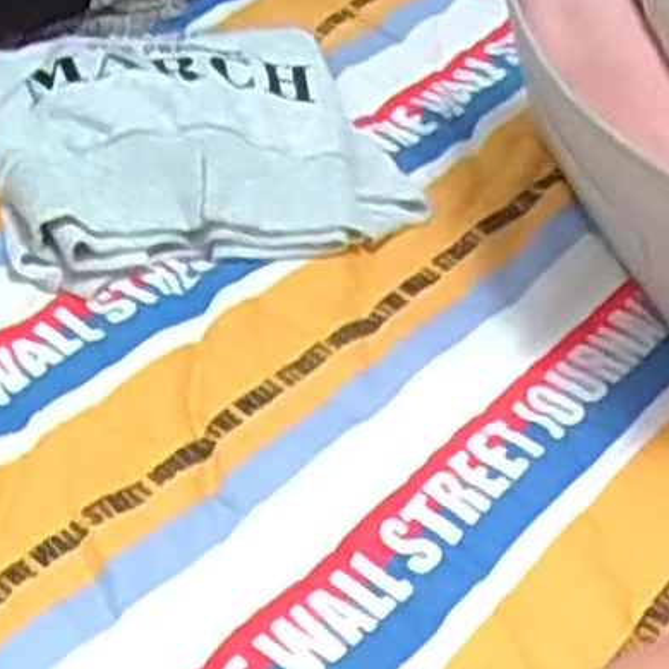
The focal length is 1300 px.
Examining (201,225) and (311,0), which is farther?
(311,0)

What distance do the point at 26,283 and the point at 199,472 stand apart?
188 millimetres

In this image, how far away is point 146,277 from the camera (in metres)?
0.83

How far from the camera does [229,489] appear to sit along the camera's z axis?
702 millimetres

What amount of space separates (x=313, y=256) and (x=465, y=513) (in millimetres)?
237

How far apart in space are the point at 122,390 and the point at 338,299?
16.3 centimetres

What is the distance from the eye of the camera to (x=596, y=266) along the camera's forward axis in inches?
34.18

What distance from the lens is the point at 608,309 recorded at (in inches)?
32.32

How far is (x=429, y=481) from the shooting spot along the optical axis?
0.71 metres

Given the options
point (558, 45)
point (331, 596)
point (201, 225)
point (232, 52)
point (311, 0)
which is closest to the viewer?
point (331, 596)

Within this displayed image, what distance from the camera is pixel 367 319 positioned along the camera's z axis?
82.2 cm

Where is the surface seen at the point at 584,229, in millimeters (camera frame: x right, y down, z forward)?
(174, -73, 901)

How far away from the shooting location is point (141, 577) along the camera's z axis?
0.65 m

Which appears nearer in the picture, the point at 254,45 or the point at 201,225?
the point at 201,225

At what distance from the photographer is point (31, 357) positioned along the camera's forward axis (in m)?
0.77

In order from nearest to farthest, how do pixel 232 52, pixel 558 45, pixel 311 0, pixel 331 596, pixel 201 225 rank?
pixel 331 596, pixel 558 45, pixel 201 225, pixel 232 52, pixel 311 0

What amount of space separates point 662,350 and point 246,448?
26.6cm

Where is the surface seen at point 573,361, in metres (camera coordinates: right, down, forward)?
(0.144, 0.016, 0.785)

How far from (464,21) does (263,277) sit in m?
0.38

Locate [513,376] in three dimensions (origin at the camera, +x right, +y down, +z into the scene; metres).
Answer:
(0.111, 0.026, 0.805)

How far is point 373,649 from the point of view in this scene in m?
0.63

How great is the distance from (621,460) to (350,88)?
411 millimetres

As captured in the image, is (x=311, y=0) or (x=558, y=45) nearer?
(x=558, y=45)
